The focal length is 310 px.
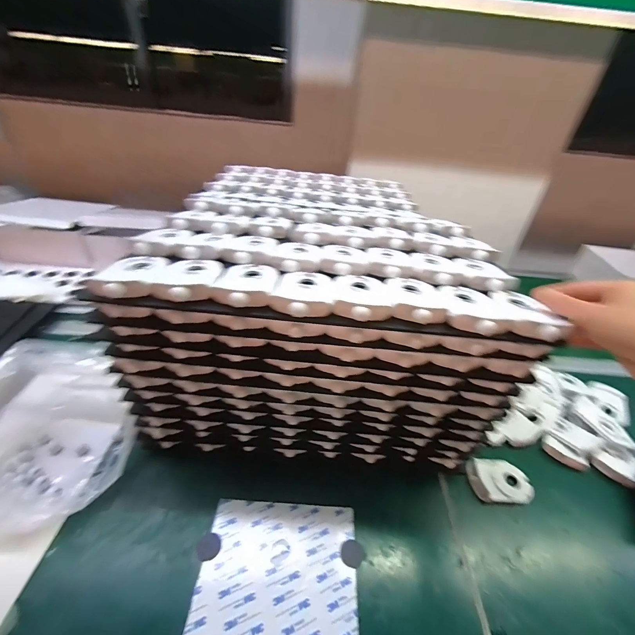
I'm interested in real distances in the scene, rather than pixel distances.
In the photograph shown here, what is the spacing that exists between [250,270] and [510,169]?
4.882 ft

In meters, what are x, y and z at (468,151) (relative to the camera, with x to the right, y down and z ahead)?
(0.678, -0.744, 1.417)

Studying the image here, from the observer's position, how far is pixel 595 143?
1170 millimetres

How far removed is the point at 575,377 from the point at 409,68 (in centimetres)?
131.2

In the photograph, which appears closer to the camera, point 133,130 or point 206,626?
point 206,626

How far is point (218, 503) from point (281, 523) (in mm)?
87

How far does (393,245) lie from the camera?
0.447 metres

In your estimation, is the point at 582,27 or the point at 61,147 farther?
the point at 61,147

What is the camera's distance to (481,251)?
0.435 metres

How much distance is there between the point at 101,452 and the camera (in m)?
0.460

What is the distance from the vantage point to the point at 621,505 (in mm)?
451

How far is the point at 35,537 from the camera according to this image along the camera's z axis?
1.202 feet

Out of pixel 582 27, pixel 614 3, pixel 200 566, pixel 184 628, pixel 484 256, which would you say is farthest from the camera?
pixel 614 3

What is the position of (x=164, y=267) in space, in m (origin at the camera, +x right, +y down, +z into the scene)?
(-0.172, -0.056, 0.355)

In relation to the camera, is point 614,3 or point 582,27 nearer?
point 582,27

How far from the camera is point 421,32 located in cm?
120.7

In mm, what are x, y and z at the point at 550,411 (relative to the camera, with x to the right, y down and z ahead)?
(410, 164, 545)

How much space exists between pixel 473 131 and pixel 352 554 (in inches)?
63.65

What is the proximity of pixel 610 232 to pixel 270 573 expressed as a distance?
149.5 centimetres

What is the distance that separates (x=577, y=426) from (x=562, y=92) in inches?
50.96

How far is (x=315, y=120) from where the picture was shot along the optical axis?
142.9cm

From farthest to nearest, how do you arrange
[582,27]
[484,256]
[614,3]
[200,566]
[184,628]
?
[614,3] → [582,27] → [484,256] → [200,566] → [184,628]

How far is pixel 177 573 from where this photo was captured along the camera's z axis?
351mm
